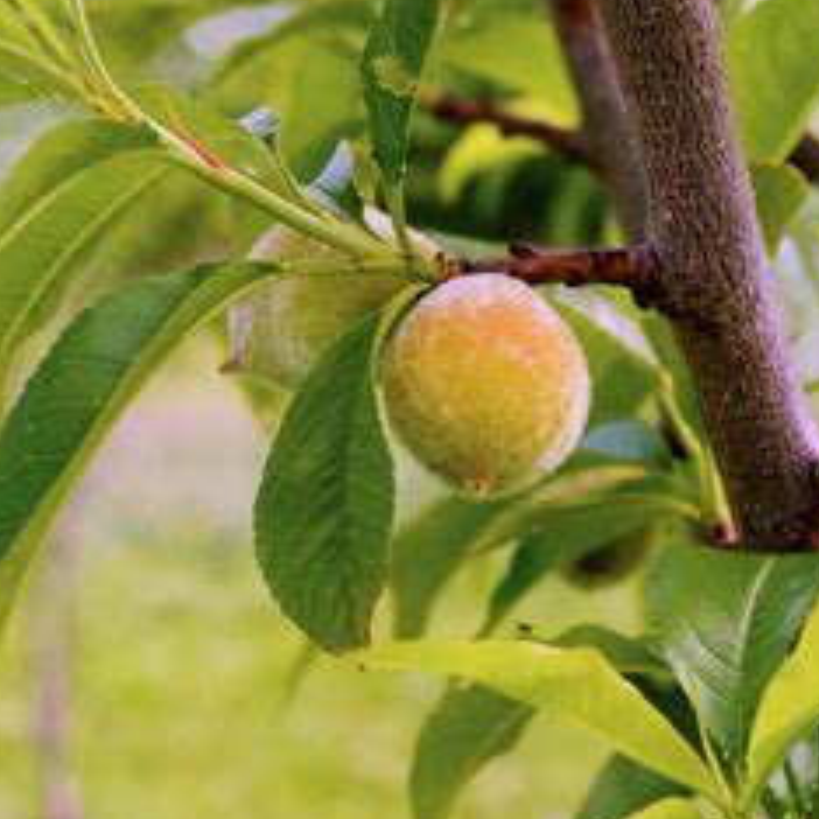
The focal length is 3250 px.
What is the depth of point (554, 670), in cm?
52.3
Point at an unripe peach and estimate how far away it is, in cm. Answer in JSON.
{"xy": [484, 386], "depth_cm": 56.9}
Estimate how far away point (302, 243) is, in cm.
57.9
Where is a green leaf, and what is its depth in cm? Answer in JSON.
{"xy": [12, 306], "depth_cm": 57.4}
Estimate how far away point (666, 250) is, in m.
0.568
